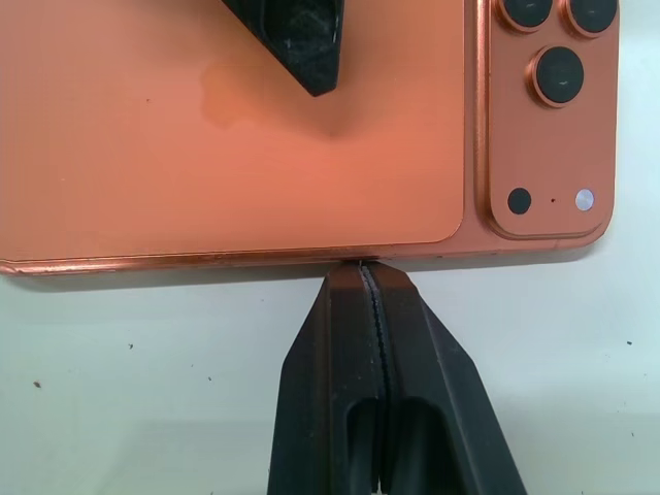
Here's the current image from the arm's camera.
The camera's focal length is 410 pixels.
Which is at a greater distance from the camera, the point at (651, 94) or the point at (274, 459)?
The point at (651, 94)
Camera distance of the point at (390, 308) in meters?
0.071 meters
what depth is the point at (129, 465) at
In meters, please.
0.087 meters
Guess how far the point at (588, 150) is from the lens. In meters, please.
0.103 meters
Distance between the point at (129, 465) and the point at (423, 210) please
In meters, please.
0.086 meters
